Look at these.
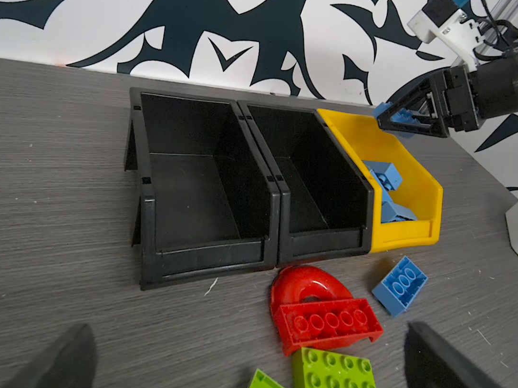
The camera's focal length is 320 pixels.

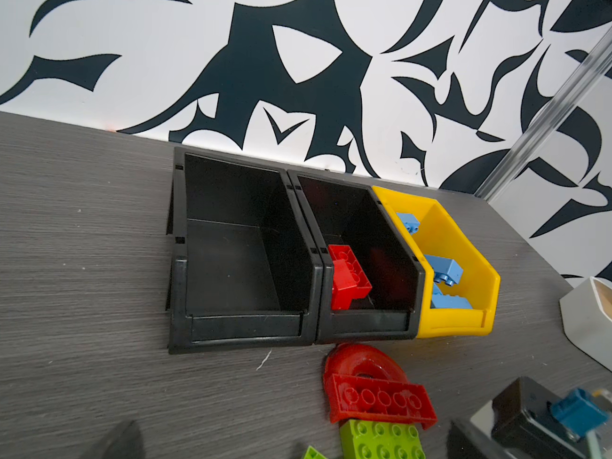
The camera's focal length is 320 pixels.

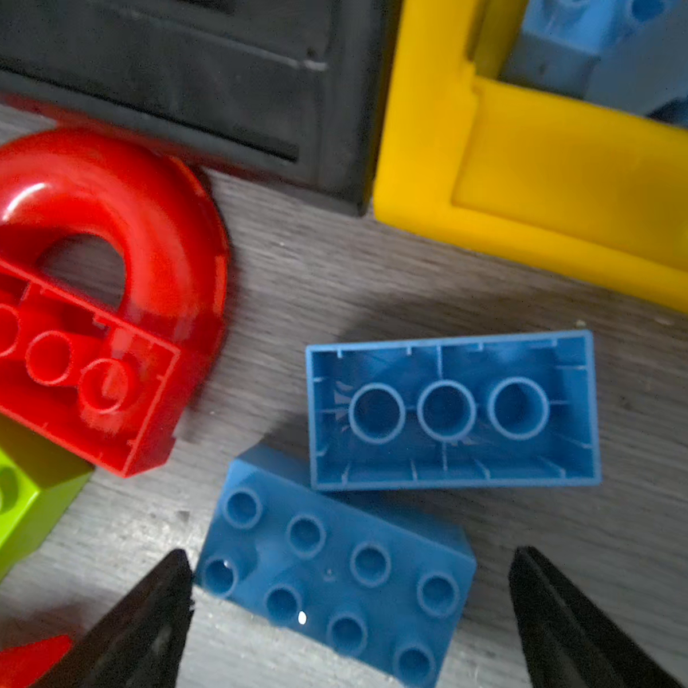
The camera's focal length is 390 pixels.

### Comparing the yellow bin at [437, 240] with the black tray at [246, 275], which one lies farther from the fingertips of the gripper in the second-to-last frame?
the yellow bin

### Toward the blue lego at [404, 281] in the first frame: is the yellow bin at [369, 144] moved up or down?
down

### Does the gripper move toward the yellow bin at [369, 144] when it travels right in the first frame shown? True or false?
true

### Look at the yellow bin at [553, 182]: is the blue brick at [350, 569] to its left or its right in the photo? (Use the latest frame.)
left

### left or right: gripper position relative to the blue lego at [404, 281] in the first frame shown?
left

